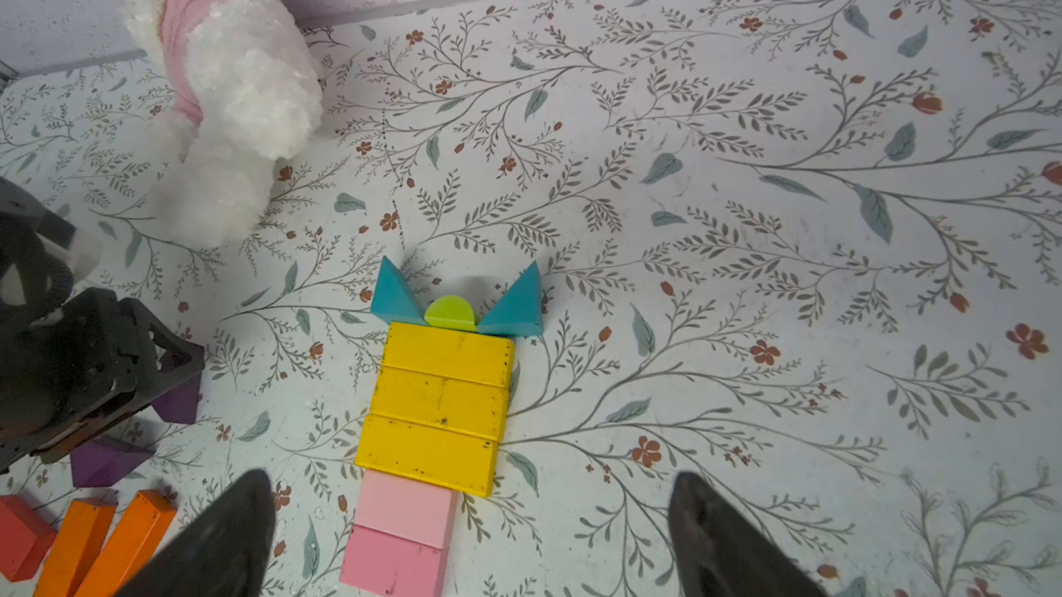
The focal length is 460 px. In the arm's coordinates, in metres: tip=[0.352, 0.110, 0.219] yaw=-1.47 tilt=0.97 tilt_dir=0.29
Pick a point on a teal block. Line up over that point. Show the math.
Teal block: pixel (511, 319)
Going straight down, the gripper lands at: (564, 501)
Gap right in the image ~ -0.023 m
Gap up in the image ~ 0.096 m
Image right, in the arm's axes = (cos(yaw), sin(yaw)) = (cos(-1.47), sin(-1.47)) = (0.101, -0.995)
Image up, in the arm's axes = (-sin(yaw), cos(yaw)) = (0.995, 0.101)
Move = gap right * image right + gap up * image up = -0.023 * (0.101, -0.995) + 0.096 * (0.995, 0.101) = (0.093, 0.033) m
New position = tip + move = (0.352, 0.110) + (0.093, 0.033) = (0.445, 0.143) m
Length of the move = sqrt(0.093**2 + 0.033**2) = 0.099 m
Lined up already (within 0.02 m)? 0.099 >= 0.02, so no
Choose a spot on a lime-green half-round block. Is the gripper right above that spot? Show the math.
Lime-green half-round block: pixel (448, 313)
Going straight down, the gripper lands at: (564, 501)
Gap right in the image ~ -0.065 m
Gap up in the image ~ 0.102 m
Image right, in the arm's axes = (cos(yaw), sin(yaw)) = (cos(-1.47), sin(-1.47)) = (0.101, -0.995)
Image up, in the arm's axes = (-sin(yaw), cos(yaw)) = (0.995, 0.101)
Move = gap right * image right + gap up * image up = -0.065 * (0.101, -0.995) + 0.102 * (0.995, 0.101) = (0.095, 0.075) m
New position = tip + move = (0.352, 0.110) + (0.095, 0.075) = (0.447, 0.185) m
Length of the move = sqrt(0.095**2 + 0.075**2) = 0.121 m
Lined up (within 0.02 m)? 0.121 >= 0.02, so no
